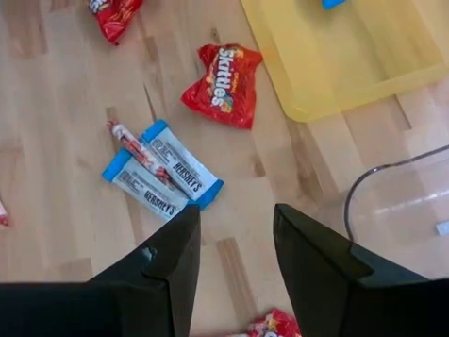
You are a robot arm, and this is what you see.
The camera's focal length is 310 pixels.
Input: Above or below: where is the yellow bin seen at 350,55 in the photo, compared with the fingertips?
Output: above
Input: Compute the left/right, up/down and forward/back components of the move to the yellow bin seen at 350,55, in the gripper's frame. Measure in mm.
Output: 123 millimetres to the right, 55 millimetres up, 229 millimetres forward
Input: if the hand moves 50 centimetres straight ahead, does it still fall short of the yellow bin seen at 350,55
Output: nope
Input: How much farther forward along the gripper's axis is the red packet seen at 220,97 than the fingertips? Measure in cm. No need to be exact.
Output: about 20 centimetres
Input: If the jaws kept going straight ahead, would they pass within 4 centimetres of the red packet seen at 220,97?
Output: yep
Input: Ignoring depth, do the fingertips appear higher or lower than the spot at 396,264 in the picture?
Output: higher
